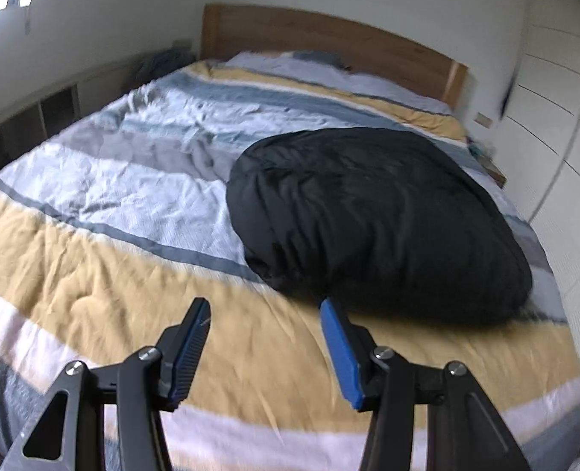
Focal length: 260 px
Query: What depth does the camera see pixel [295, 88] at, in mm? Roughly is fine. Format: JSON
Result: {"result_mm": 1217}
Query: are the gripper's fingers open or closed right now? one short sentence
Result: The fingers are open, with a gap between them.
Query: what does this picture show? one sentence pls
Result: A gripper's two fingers, one black and one with a blue inner face, point toward a dark, shiny garment lying on a bed with striped covers in a bedroom.
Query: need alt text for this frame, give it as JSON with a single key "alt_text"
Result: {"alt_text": "Two-fingered gripper facing a bed with striped bedding and a black garment lying on top"}
